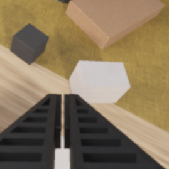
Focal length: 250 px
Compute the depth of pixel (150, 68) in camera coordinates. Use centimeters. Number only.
37.2
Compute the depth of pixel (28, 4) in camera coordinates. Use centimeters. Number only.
35.7
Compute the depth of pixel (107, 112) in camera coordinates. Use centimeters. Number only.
30.9
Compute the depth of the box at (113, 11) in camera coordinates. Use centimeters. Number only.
37.1
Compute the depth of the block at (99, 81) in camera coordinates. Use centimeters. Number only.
27.7
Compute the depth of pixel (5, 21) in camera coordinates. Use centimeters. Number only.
32.7
